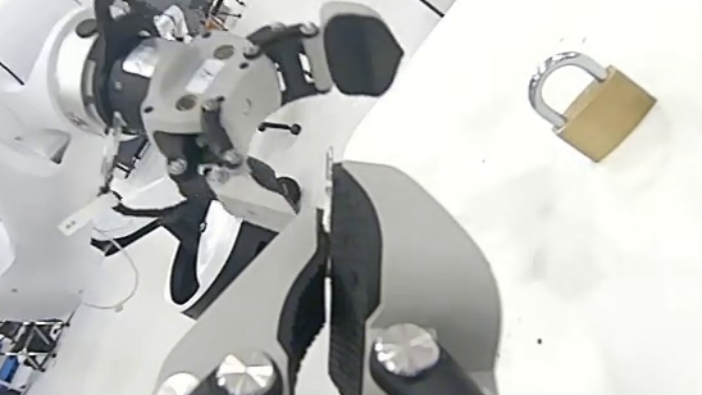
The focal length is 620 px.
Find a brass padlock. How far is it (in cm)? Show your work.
Position in the image: (609, 110)
Edges: (558, 134), (611, 68)
Size in pixels = √((611 - 558)² + (134 - 68)²) = 85 px
True size ≈ 4.1 cm
Depth = focal length × true size / size in pixels = 620 × 4.1 / 85 = 29.9 cm
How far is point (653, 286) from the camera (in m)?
0.256
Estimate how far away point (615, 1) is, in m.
0.372
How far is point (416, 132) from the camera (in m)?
0.536
